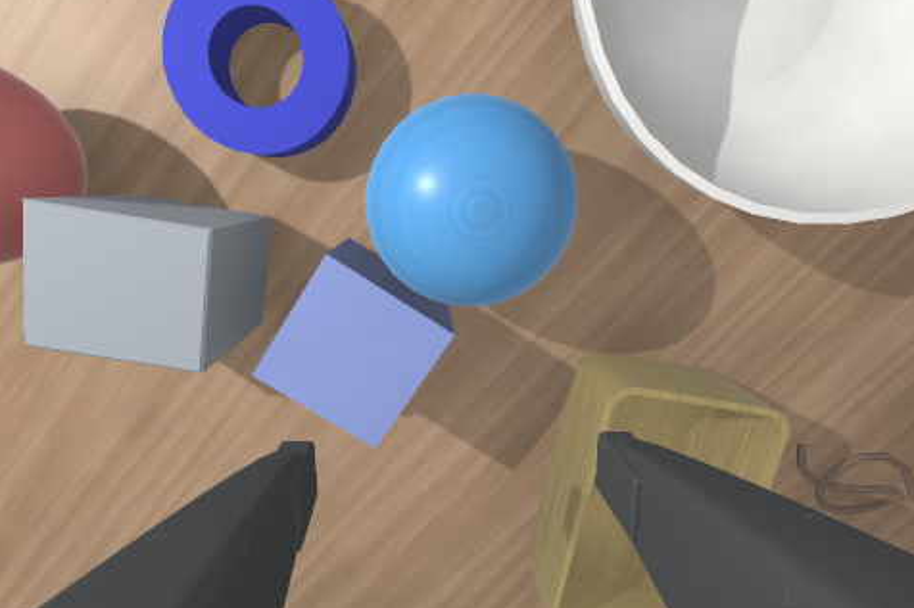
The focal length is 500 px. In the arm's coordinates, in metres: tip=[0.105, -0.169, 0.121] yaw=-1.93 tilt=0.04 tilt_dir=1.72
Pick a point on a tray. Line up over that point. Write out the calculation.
Tray: at (603, 553)
Spot straight below the gripper: (441, 340)
Offset right in the image ~ 0.072 m
Offset up in the image ~ -0.101 m
Image right, in the arm's axes = (cos(yaw), sin(yaw)) = (cos(-1.93), sin(-1.93)) = (-0.352, -0.936)
Image up, in the arm's axes = (-sin(yaw), cos(yaw)) = (0.936, -0.352)
Move = offset right * image right + offset up * image up = 0.072 * (-0.352, -0.936) + (-0.101) * (0.936, -0.352) = (-0.120, -0.032) m
New position = tip + move = (0.105, -0.169) + (-0.120, -0.032) = (-0.015, -0.201) m
Length of the move = sqrt((-0.120)**2 + (-0.032)**2) = 0.124 m
Lined up to begin with (within 0.02 m)? 0.124 >= 0.02, so no
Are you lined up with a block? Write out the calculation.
Block: at (143, 279)
Spot straight below the gripper: (441, 340)
Offset right in the image ~ -0.088 m
Offset up in the image ~ 0.038 m
Image right, in the arm's axes = (cos(yaw), sin(yaw)) = (cos(-1.93), sin(-1.93)) = (-0.352, -0.936)
Image up, in the arm's axes = (-sin(yaw), cos(yaw)) = (0.936, -0.352)
Move = offset right * image right + offset up * image up = -0.088 * (-0.352, -0.936) + 0.038 * (0.936, -0.352) = (0.067, 0.069) m
New position = tip + move = (0.105, -0.169) + (0.067, 0.069) = (0.172, -0.100) m
Length of the move = sqrt(0.067**2 + 0.069**2) = 0.096 m
Lined up (within 0.02 m)? 0.096 >= 0.02, so no
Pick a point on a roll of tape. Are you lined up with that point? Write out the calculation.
Roll of tape: at (212, 41)
Spot straight below the gripper: (441, 340)
Offset right in the image ~ -0.077 m
Offset up in the image ~ 0.112 m
Image right, in the arm's axes = (cos(yaw), sin(yaw)) = (cos(-1.93), sin(-1.93)) = (-0.352, -0.936)
Image up, in the arm's axes = (-sin(yaw), cos(yaw)) = (0.936, -0.352)
Move = offset right * image right + offset up * image up = -0.077 * (-0.352, -0.936) + 0.112 * (0.936, -0.352) = (0.132, 0.033) m
New position = tip + move = (0.105, -0.169) + (0.132, 0.033) = (0.237, -0.136) m
Length of the move = sqrt(0.132**2 + 0.033**2) = 0.136 m
Lined up (within 0.02 m)? 0.136 >= 0.02, so no
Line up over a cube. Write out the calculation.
Cube: at (356, 344)
Spot straight below the gripper: (441, 340)
Offset right in the image ~ -0.029 m
Offset up in the image ~ 0.014 m
Image right, in the arm's axes = (cos(yaw), sin(yaw)) = (cos(-1.93), sin(-1.93)) = (-0.352, -0.936)
Image up, in the arm's axes = (-sin(yaw), cos(yaw)) = (0.936, -0.352)
Move = offset right * image right + offset up * image up = -0.029 * (-0.352, -0.936) + 0.014 * (0.936, -0.352) = (0.023, 0.022) m
New position = tip + move = (0.105, -0.169) + (0.023, 0.022) = (0.128, -0.147) m
Length of the move = sqrt(0.023**2 + 0.022**2) = 0.032 m
Lined up to begin with (within 0.02 m)? 0.032 >= 0.02, so no
